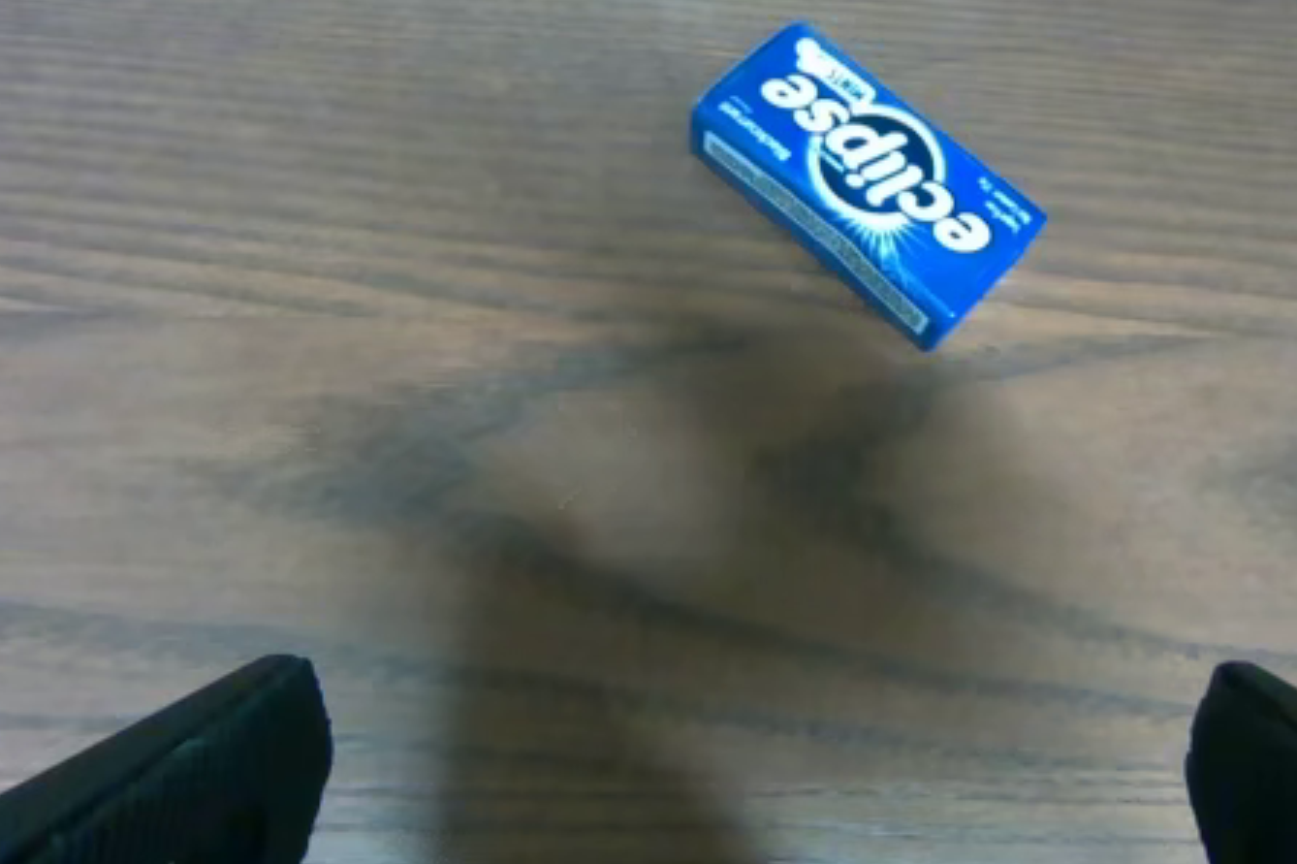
Would you mind estimating how wide the blue rectangular Eclipse mint box is (centimeters)?
3.9 centimeters
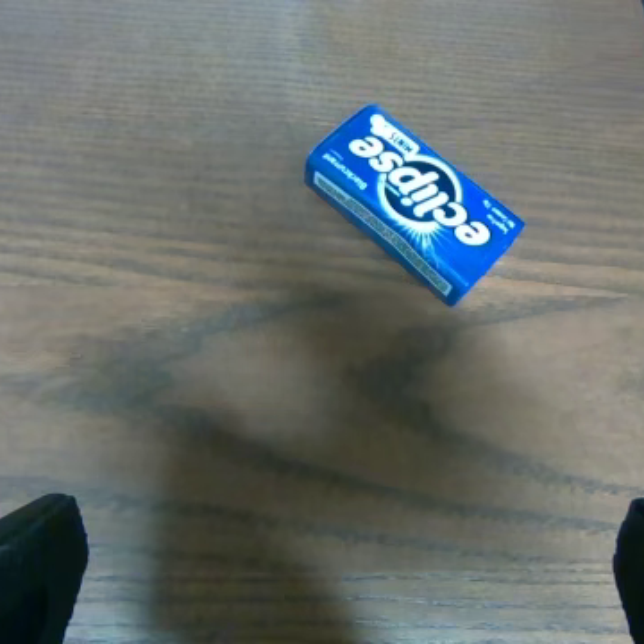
Would you mind estimating how wide the blue Eclipse gum box is (centimeters)?
3.9 centimeters
